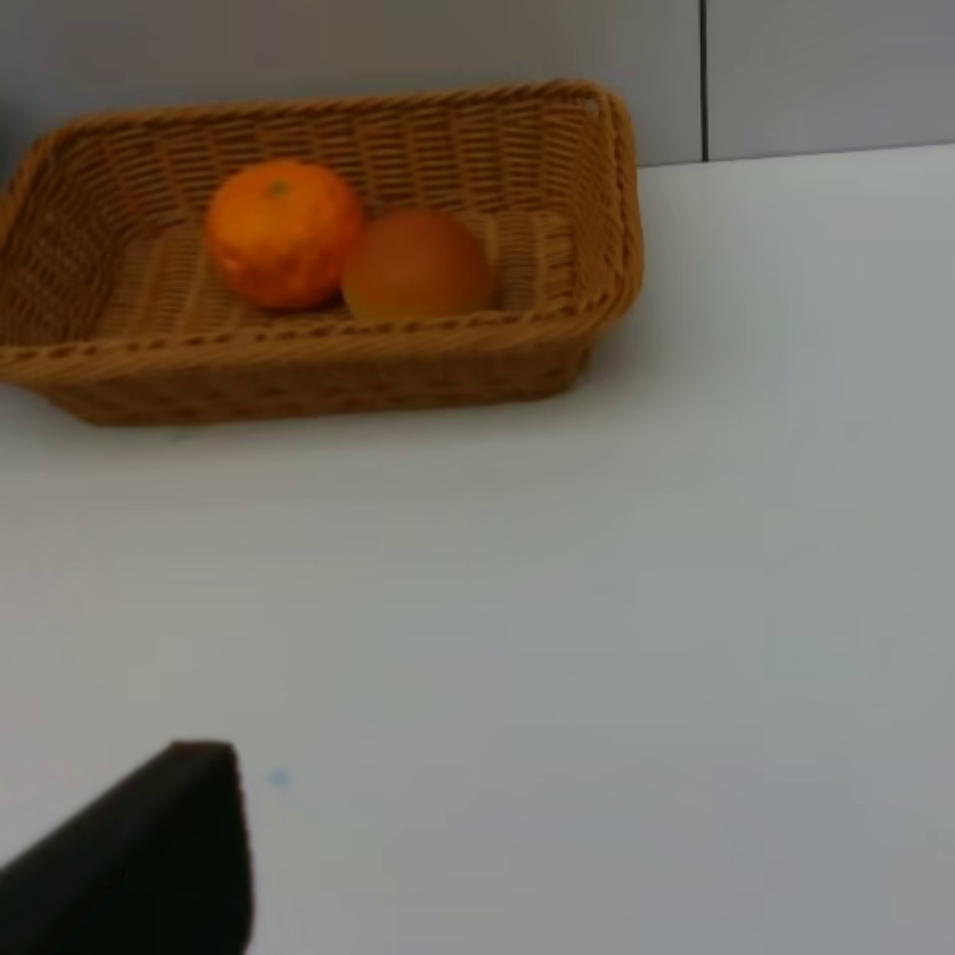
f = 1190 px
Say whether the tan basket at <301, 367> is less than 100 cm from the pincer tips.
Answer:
yes
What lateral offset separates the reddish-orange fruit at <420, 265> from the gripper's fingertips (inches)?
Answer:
left by 3.8
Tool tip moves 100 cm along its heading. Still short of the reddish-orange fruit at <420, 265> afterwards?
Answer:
no
